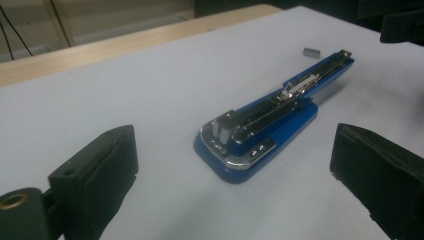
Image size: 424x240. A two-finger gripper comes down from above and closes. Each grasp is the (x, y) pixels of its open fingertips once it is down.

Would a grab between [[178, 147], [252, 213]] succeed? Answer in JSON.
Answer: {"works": false, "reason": "misses"}

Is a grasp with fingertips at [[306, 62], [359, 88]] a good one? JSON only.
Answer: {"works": false, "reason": "off_balance"}

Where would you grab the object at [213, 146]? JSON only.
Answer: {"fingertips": [[259, 93], [319, 130]]}

